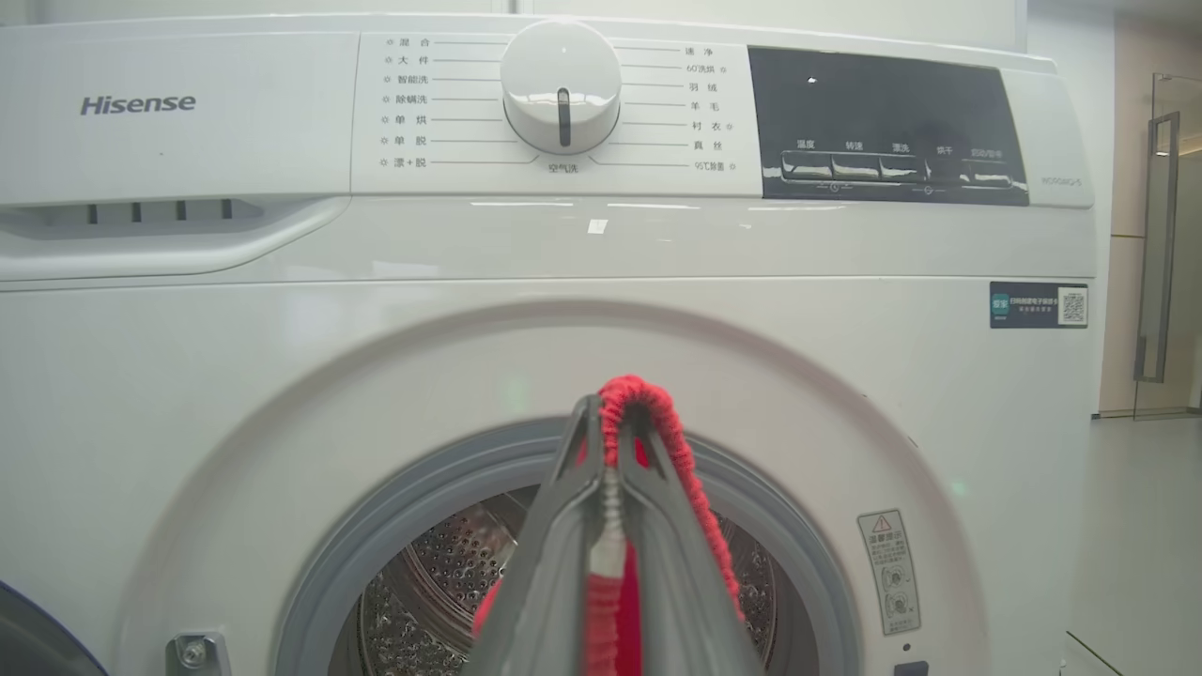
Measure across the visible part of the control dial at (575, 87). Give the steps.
Physical span: about 5.0 cm
Opposite edges: (501, 87), (622, 87)
Apparent span = 622 - 501 = 121 px
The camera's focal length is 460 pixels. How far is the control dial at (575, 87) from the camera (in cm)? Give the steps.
Depth = focal length * physical span / apparent span = 460 * 5.0 / 121 = 19.0 cm
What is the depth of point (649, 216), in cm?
21.3
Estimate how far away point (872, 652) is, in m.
0.258
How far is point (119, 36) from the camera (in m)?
0.194
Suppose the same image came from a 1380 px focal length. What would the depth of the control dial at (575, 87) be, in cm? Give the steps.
Depth = focal length * physical span / apparent span = 1380 * 5.0 / 121 = 57.0 cm
